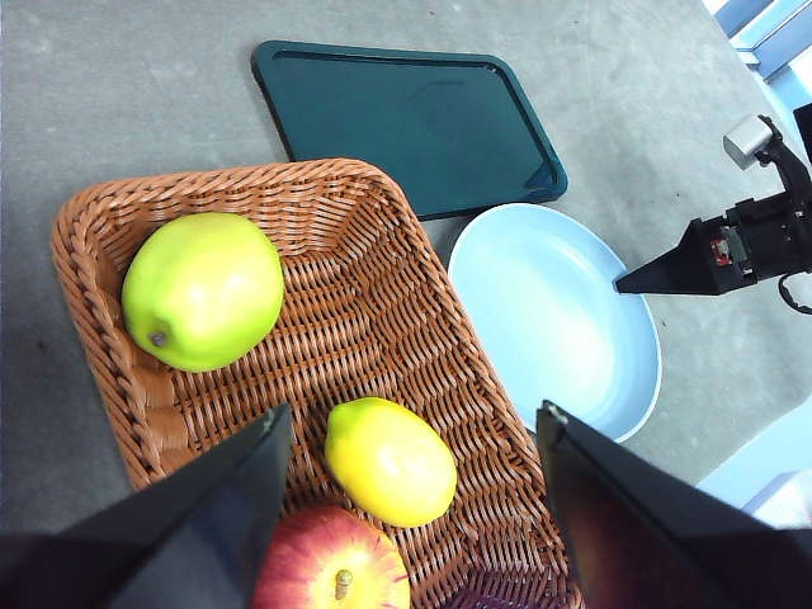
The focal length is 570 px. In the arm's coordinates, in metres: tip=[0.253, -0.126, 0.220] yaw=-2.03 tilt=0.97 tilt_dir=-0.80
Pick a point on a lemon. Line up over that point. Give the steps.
Lemon: pixel (390, 458)
Going straight down, the gripper lands at: (238, 548)
Offset right in the image ≈ 0.055 m
Offset up in the image ≈ 0.035 m
Image right, in the arm's axes = (cos(yaw), sin(yaw)) = (cos(-2.03), sin(-2.03)) = (-0.443, -0.896)
Image up, in the arm's axes = (-sin(yaw), cos(yaw)) = (0.896, -0.443)
Move = offset right * image right + offset up * image up = 0.055 * (-0.443, -0.896) + 0.035 * (0.896, -0.443) = (0.007, -0.065) m
New position = tip + move = (0.253, -0.126) + (0.007, -0.065) = (0.260, -0.191) m
Distance to move = sqrt(0.007^2 + (-0.065)^2) = 0.065 m
Lined up before the move (within 0.02 m)? 0.065 >= 0.02, so no
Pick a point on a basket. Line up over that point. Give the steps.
Basket: pixel (381, 279)
Going straight down, the gripper lands at: (238, 548)
Offset right in the image ≈ 0.060 m
Offset up in the image ≈ 0.161 m
Image right, in the arm's axes = (cos(yaw), sin(yaw)) = (cos(-2.03), sin(-2.03)) = (-0.443, -0.896)
Image up, in the arm's axes = (-sin(yaw), cos(yaw)) = (0.896, -0.443)
Move = offset right * image right + offset up * image up = 0.060 * (-0.443, -0.896) + 0.161 * (0.896, -0.443) = (0.118, -0.125) m
New position = tip + move = (0.253, -0.126) + (0.118, -0.125) = (0.371, -0.251) m
Distance to move = sqrt(0.118^2 + (-0.125)^2) = 0.172 m
Lined up before the move (within 0.02 m)? 0.172 >= 0.02, so no
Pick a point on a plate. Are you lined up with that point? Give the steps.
Plate: pixel (547, 317)
Going straight down, the gripper lands at: (238, 548)
Offset right in the image ≈ 0.221 m
Offset up in the image ≈ 0.187 m
Image right, in the arm's axes = (cos(yaw), sin(yaw)) = (cos(-2.03), sin(-2.03)) = (-0.443, -0.896)
Image up, in the arm's axes = (-sin(yaw), cos(yaw)) = (0.896, -0.443)
Move = offset right * image right + offset up * image up = 0.221 * (-0.443, -0.896) + 0.187 * (0.896, -0.443) = (0.070, -0.281) m
New position = tip + move = (0.253, -0.126) + (0.070, -0.281) = (0.323, -0.407) m
Distance to move = sqrt(0.070^2 + (-0.281)^2) = 0.290 m
Lined up (within 0.02 m)? 0.290 >= 0.02, so no
